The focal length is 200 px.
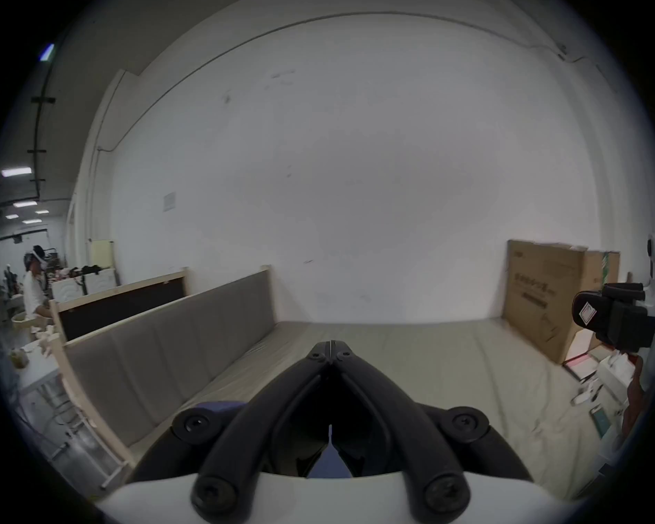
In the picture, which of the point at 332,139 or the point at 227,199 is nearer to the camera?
the point at 332,139

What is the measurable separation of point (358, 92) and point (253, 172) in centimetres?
88.9

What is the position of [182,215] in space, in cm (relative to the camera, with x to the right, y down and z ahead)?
(-126.9, -40.5, 139.3)

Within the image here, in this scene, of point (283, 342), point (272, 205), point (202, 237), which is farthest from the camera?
point (202, 237)

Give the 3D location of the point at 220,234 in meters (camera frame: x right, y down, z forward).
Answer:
(-0.789, -0.201, 1.310)

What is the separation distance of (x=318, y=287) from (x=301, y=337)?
315 mm

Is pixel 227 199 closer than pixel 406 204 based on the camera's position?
No

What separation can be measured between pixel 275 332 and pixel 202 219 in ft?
3.451

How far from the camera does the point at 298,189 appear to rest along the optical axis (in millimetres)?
1131

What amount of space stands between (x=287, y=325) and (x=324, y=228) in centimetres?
64.2

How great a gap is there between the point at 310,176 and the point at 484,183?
1.064 metres

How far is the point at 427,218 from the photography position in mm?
986

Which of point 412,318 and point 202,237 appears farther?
point 202,237

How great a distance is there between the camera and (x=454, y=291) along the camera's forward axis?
0.996m

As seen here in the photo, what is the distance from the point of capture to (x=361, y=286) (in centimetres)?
112.4

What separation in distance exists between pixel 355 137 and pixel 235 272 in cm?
119.8

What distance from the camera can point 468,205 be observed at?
914 millimetres

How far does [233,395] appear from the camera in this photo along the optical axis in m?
0.560

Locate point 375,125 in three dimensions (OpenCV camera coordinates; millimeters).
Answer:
(287, -812, 970)

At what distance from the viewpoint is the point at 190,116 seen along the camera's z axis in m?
1.282

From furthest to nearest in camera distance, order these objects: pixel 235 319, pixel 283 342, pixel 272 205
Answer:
pixel 272 205 → pixel 283 342 → pixel 235 319

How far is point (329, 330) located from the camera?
3.566 feet

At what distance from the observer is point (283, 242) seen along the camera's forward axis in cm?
120.0
